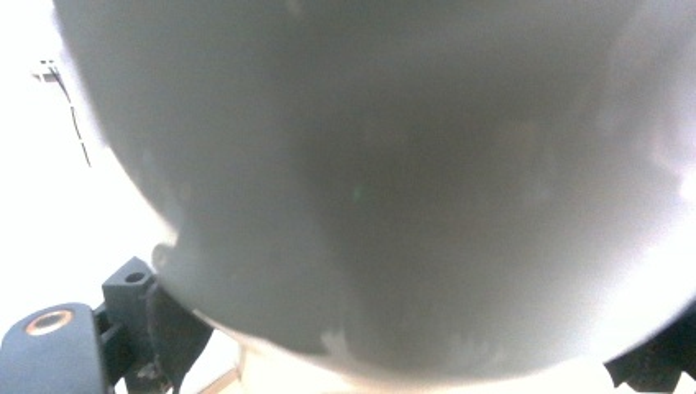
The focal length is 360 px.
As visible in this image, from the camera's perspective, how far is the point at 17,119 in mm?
1171

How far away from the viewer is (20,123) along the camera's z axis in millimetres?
1178

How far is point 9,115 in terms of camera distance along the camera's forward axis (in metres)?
1.158

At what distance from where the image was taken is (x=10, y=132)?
1173 millimetres
